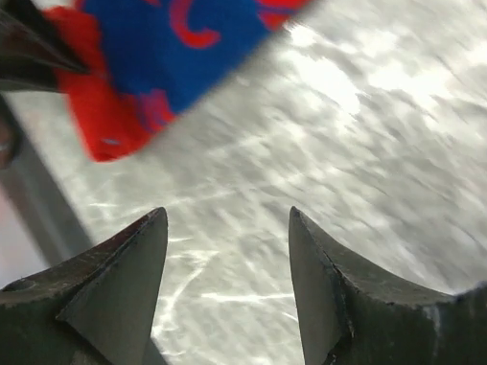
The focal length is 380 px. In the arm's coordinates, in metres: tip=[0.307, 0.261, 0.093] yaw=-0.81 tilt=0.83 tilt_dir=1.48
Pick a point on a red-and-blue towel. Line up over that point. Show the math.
Red-and-blue towel: at (167, 15)
Spot straight below the gripper: (318, 170)
Offset right in the picture ≈ -0.107 m
Offset up in the picture ≈ 0.088 m
Picture right, in the arm's axes = (cos(yaw), sin(yaw)) = (cos(-0.81), sin(-0.81)) = (0.689, -0.724)
Picture up, in the arm's axes = (-sin(yaw), cos(yaw)) = (0.724, 0.689)
Move = offset right × picture right + offset up × picture up = -0.107 × (0.689, -0.724) + 0.088 × (0.724, 0.689) = (-0.010, 0.138) m
Target = tip + move = (0.307, 0.261) + (-0.010, 0.138) = (0.297, 0.399) m
Distance to move = √((-0.010)² + 0.138²) = 0.138 m
Lined up before the move (within 0.02 m)? 0.138 ≥ 0.02, so no
